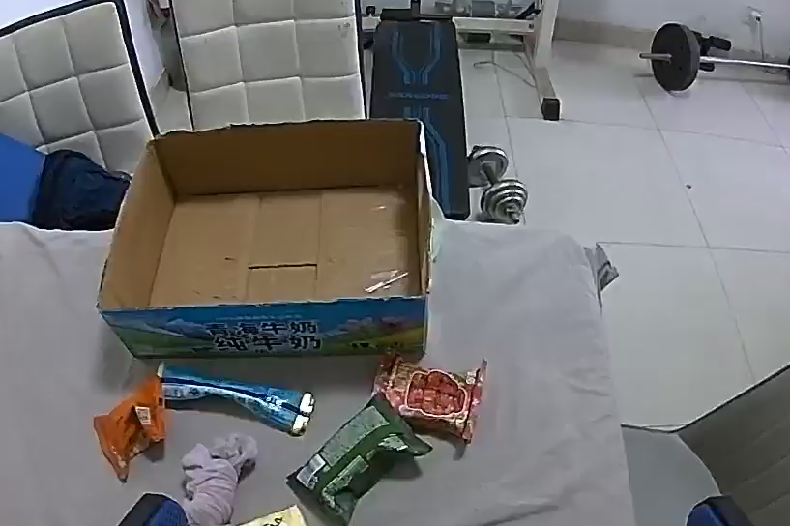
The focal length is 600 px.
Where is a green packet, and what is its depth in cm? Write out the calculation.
Pixel: (363, 451)
Opposite edges: (315, 505), (405, 421)
Size in pixels = √((405 - 315)² + (505 - 421)²) = 123 px
Actual size ≈ 11.2 cm
Depth = focal length · actual size / size in pixels = 600 · 11.2 / 123 = 54.6 cm
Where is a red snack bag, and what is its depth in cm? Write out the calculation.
Pixel: (432, 398)
Opposite edges: (376, 379), (478, 402)
Size in pixels = √((478 - 376)² + (402 - 379)²) = 105 px
Actual size ≈ 10.2 cm
Depth = focal length · actual size / size in pixels = 600 · 10.2 / 105 = 58.3 cm
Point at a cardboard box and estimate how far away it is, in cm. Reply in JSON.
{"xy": [287, 237], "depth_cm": 69.6}
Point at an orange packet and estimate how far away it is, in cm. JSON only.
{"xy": [137, 421], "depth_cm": 54.2}
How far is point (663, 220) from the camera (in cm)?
174.8
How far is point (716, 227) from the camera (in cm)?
175.5
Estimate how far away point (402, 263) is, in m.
0.680
